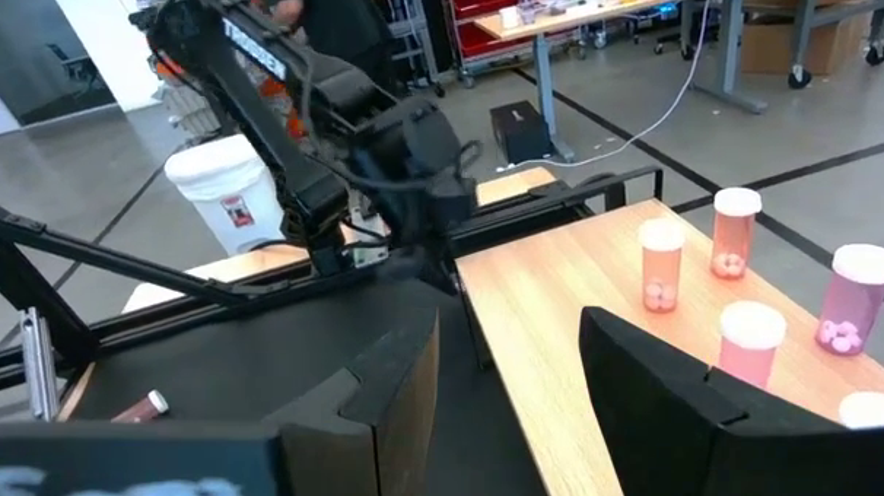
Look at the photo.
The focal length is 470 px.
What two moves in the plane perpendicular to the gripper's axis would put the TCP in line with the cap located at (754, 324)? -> 0.129 m right; 0.058 m down.
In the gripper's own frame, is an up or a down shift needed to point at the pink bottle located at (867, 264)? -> Down.
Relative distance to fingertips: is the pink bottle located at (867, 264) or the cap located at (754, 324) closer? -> The cap.
